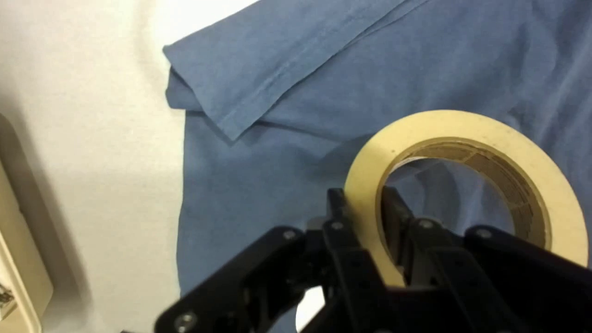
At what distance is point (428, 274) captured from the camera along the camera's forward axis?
10.4 centimetres

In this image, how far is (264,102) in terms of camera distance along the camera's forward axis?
0.240m

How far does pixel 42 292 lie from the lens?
1.006 feet

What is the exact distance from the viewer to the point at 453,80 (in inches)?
9.75

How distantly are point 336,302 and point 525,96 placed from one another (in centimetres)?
23.6

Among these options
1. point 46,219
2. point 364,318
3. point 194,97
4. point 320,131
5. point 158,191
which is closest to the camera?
point 364,318

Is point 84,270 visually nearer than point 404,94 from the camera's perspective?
No

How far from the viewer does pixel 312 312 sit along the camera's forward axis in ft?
1.047

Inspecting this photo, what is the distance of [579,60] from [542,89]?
1.13 inches

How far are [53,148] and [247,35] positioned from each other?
20.7 centimetres

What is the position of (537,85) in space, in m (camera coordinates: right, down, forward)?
(0.172, -0.058, 0.243)

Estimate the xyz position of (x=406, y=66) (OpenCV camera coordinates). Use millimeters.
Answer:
(80, -74, 248)

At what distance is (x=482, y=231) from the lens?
0.120 m

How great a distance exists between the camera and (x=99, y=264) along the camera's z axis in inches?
12.96

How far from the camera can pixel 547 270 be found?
100 millimetres

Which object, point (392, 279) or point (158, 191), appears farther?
point (158, 191)

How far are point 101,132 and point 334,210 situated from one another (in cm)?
23.8

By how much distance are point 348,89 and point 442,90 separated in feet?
0.226

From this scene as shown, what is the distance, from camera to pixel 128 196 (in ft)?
0.998

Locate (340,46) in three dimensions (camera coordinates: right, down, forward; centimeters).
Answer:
(3.0, -8.3, 23.5)

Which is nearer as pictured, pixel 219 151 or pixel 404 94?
pixel 404 94

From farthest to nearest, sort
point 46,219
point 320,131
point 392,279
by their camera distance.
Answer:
1. point 46,219
2. point 320,131
3. point 392,279

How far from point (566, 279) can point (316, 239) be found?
0.248 ft
